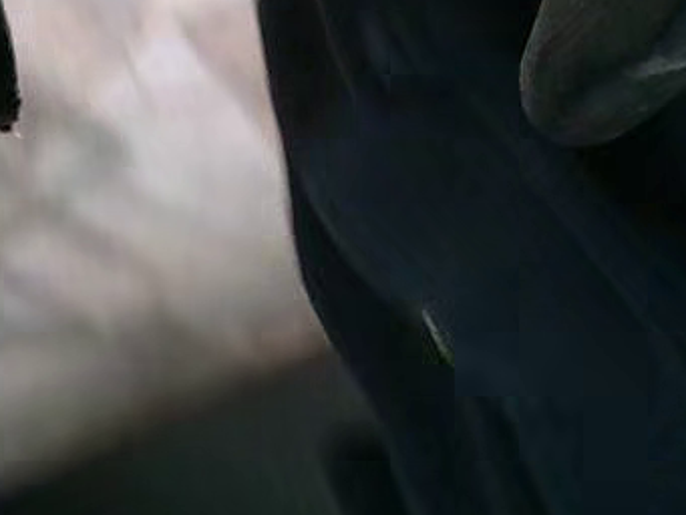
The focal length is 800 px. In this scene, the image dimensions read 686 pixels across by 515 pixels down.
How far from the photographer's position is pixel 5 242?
97.3 centimetres

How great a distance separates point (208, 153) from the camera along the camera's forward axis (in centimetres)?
93.8

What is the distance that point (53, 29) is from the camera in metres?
0.78

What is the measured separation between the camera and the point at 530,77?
100 millimetres

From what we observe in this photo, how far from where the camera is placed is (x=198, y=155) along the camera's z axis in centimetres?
93.7

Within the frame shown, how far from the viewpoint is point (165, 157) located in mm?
930
